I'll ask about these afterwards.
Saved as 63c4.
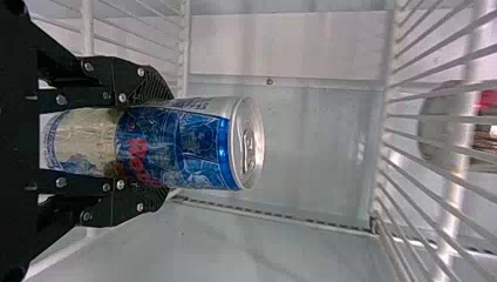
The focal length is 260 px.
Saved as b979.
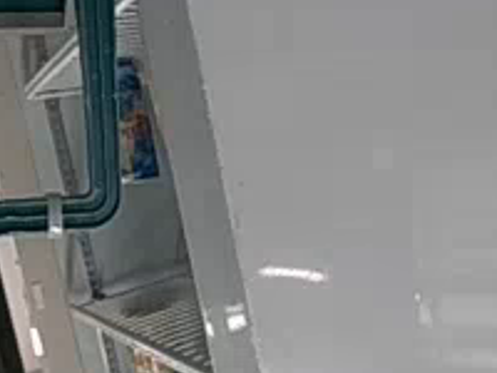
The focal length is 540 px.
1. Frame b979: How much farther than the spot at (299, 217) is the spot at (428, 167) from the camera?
Around 4.7 centimetres deeper.
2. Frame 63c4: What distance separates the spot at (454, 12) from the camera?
16.7 centimetres from the camera.
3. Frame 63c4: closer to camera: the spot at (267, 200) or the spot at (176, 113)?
The spot at (176, 113), I think.
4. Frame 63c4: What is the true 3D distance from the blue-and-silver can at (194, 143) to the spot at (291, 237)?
roughly 21.6 centimetres
